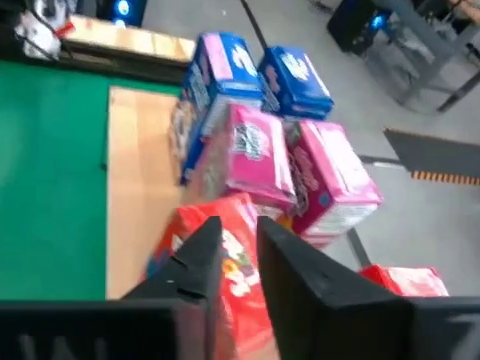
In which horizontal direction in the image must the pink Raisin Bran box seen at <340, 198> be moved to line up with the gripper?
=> left
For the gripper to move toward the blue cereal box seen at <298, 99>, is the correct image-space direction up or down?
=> up
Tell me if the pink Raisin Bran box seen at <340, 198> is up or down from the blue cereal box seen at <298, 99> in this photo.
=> down
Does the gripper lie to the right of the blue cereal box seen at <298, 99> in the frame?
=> no
